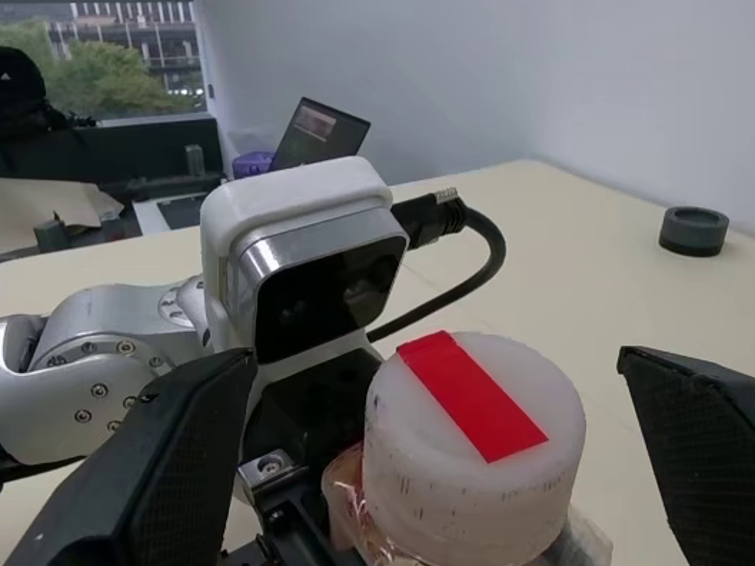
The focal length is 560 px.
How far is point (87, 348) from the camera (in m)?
0.20
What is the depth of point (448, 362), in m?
0.10
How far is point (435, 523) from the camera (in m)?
0.09
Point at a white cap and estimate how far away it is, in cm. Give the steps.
Pixel: (469, 515)
Edges: (365, 447), (579, 459)
Size in pixels = sqrt((579 - 365)**2 + (459 - 447)**2) = 214 px
Physical size ~ 3.5 cm
Distance from the camera = focal length * physical size / size in pixels = 560 * 3.5 / 214 = 9.2 cm
